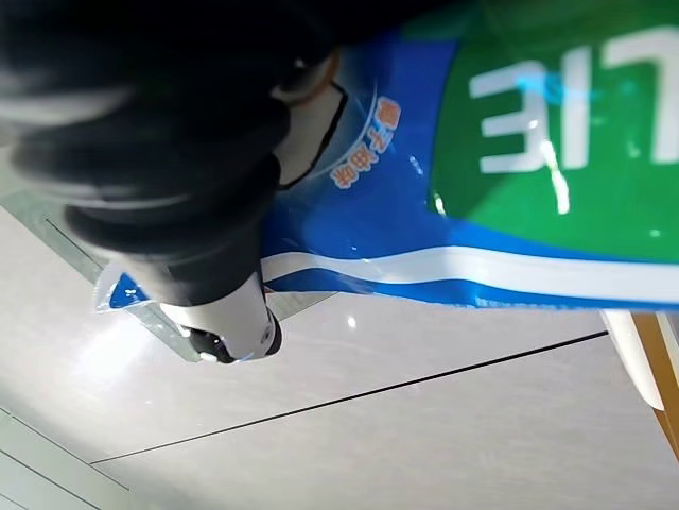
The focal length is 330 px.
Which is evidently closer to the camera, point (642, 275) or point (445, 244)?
point (642, 275)

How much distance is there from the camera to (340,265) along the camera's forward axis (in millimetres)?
116

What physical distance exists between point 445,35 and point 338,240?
0.06 meters

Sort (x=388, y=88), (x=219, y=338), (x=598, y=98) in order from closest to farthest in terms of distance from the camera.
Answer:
(x=598, y=98) < (x=388, y=88) < (x=219, y=338)

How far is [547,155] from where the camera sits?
0.261 ft

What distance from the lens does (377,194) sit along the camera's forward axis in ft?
0.32

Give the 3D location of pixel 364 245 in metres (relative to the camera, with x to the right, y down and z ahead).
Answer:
(0.014, -0.008, 0.107)

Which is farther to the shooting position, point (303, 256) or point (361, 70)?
point (303, 256)

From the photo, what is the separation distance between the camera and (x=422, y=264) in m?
0.10

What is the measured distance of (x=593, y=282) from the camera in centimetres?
7.9

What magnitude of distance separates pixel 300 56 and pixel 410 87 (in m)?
0.03

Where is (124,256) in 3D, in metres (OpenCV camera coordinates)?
(-0.041, -0.003, 0.070)

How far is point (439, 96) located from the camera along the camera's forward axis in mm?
82

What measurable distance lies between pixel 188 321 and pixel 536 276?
0.10m

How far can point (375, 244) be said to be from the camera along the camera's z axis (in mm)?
105

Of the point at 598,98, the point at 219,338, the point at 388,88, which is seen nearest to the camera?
the point at 598,98

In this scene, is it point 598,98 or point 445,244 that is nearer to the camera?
point 598,98

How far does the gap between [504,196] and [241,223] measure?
65 mm

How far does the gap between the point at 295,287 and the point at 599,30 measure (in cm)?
10.8

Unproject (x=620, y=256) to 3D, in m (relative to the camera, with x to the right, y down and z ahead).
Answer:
(0.065, -0.003, 0.072)

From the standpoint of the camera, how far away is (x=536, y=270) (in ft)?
0.27

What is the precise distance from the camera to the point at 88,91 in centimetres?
4.2

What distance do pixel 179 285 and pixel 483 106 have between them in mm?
85
